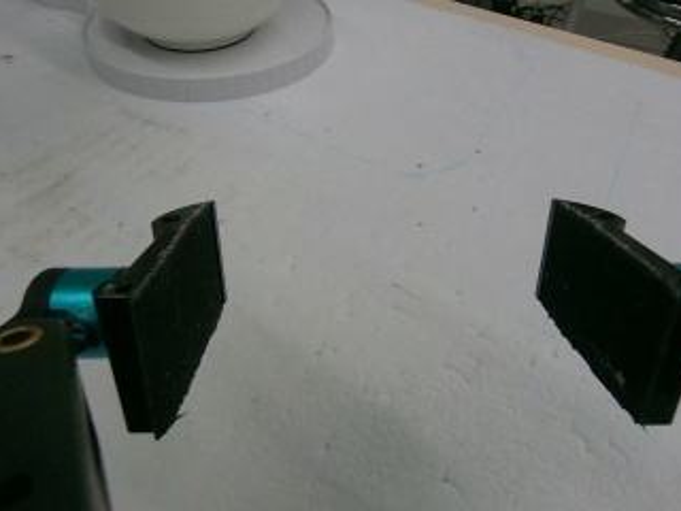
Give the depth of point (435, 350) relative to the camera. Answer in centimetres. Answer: 16.9 cm
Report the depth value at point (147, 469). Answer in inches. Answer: 5.5 in
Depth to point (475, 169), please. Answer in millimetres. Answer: 235 mm
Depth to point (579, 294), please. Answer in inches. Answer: 3.8 in
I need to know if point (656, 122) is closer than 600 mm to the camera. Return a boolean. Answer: True
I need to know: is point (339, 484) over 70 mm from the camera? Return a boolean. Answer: True
